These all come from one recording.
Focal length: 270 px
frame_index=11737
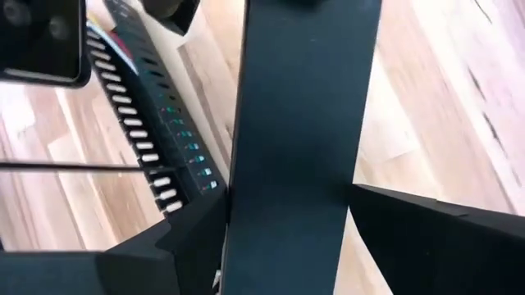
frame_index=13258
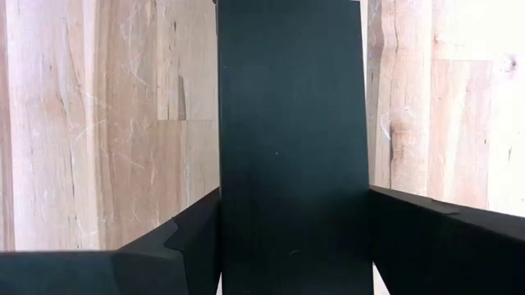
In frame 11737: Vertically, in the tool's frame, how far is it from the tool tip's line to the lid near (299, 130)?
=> 2.7 cm up in the wrist view.
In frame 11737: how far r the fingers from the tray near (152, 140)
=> 22.1 cm from the fingertips.
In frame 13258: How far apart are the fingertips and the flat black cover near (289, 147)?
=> Approximately 3.3 cm.
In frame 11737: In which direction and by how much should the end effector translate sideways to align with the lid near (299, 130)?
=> Should be 0.3 cm right.
